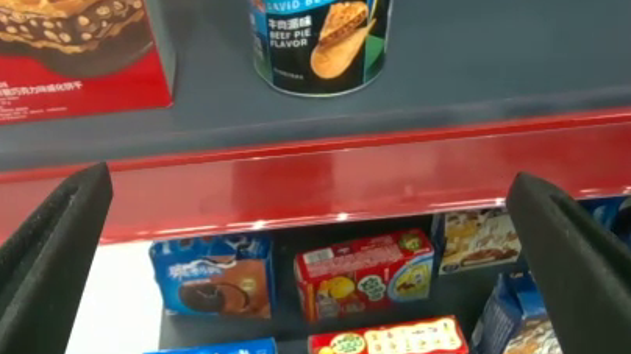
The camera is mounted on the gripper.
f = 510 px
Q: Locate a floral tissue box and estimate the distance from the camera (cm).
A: I can't spot any floral tissue box.
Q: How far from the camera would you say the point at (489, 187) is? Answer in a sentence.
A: I'd estimate 24.8 centimeters.
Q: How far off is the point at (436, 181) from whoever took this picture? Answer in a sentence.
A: It's roughly 24.4 centimeters from the lens.
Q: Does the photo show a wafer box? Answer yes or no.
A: yes
